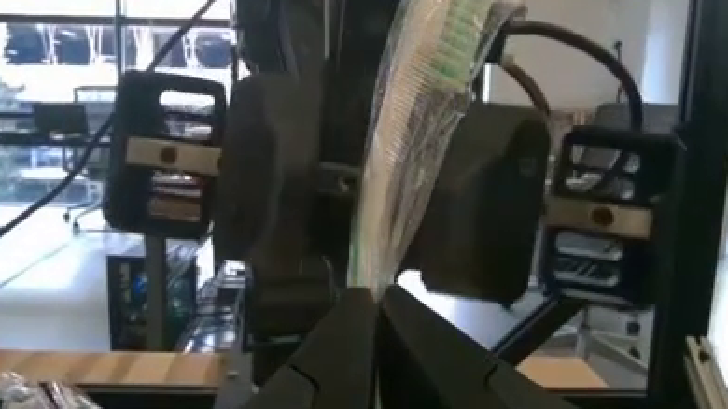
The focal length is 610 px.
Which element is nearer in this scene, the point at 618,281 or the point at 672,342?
the point at 618,281

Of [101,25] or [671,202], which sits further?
[101,25]

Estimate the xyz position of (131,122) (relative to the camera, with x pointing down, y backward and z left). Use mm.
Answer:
(-28, -203, 80)

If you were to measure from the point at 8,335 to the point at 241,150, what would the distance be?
3.006m

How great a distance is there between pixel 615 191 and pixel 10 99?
15.222 ft

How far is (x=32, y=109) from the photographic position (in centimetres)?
358.3

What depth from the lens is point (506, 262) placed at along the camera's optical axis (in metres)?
0.181

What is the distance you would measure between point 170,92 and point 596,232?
0.151 m

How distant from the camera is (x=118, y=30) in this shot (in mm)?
3948

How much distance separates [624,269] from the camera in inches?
7.79

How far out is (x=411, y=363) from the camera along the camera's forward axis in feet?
0.259

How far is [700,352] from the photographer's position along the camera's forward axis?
55.3 centimetres

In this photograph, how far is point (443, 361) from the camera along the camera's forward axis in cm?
7.6

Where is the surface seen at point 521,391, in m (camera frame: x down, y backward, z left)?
(0.021, -0.068, -0.017)

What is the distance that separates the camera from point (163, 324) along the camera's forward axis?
6.340 feet

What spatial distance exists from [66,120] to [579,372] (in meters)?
3.604

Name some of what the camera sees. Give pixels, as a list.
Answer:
- wrapped toothbrush (428,79)

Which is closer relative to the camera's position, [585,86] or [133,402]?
[133,402]
